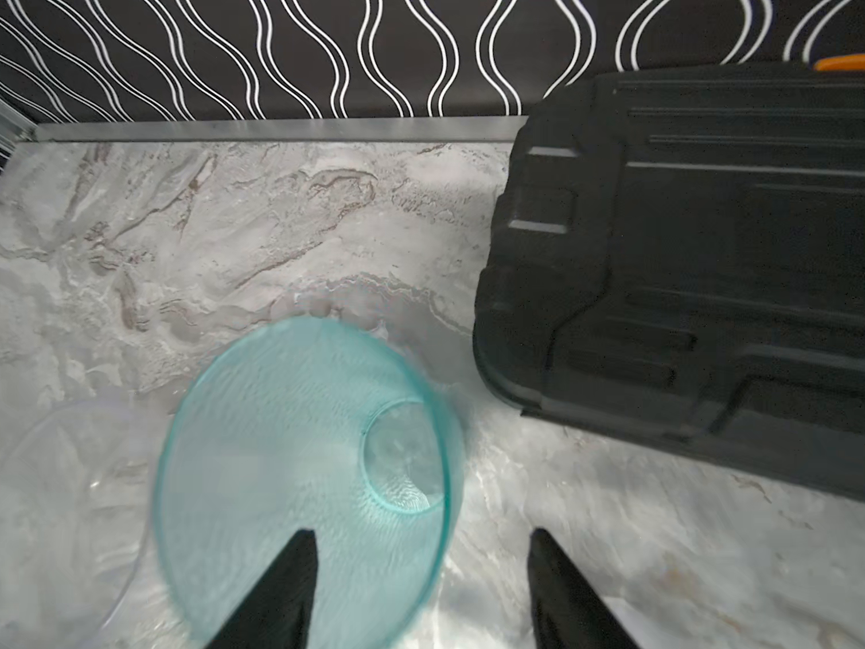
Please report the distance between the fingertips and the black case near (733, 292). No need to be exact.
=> The fingertips are 13 centimeters from the black case near (733, 292).
